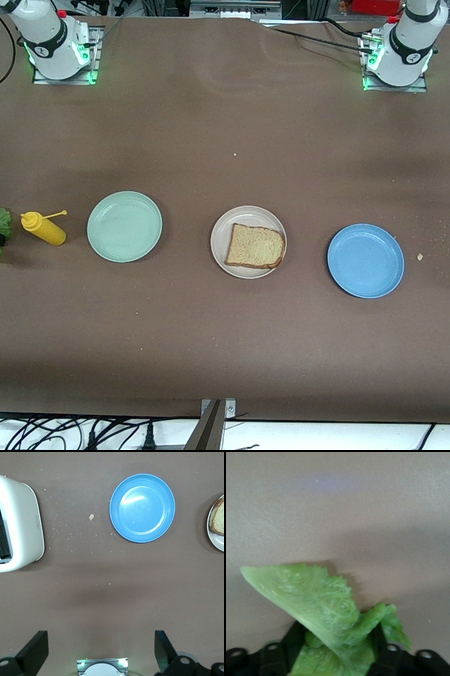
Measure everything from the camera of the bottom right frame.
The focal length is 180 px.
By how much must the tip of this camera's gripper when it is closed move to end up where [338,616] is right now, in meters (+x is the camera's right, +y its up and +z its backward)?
(0.000, 0.023, 0.036)

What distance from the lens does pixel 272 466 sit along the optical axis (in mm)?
132

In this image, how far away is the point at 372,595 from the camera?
0.144m

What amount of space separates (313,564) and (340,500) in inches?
2.05

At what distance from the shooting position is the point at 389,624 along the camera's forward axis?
141 mm

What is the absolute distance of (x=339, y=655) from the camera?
0.430ft

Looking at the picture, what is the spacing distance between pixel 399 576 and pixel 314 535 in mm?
74

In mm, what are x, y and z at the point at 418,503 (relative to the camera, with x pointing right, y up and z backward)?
(60, 46, -131)

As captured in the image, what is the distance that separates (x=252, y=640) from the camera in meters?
0.156

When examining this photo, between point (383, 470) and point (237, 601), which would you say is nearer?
point (383, 470)

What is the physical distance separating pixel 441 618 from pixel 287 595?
0.412ft

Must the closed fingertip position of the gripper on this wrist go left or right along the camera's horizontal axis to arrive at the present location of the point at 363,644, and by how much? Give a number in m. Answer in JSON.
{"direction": "right", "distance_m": 0.018}

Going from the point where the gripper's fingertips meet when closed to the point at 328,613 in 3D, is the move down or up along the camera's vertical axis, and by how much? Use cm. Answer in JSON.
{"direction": "up", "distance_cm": 2.6}

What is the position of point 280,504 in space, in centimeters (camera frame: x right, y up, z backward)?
(-4.2, 4.4, -13.6)

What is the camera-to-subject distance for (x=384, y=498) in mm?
131

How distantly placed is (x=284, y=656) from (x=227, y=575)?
80mm

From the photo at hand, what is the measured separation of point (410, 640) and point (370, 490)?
0.126 metres

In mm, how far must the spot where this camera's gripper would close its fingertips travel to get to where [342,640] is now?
36

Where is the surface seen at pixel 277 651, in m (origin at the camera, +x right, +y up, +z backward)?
(-0.036, -0.053, -0.112)

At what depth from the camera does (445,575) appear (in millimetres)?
138

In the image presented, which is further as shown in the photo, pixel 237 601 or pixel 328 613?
pixel 237 601

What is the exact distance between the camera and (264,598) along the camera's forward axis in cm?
14.9

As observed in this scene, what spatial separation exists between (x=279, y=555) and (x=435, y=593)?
0.128 m

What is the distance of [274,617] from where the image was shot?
0.496ft

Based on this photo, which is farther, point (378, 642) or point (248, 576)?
point (248, 576)
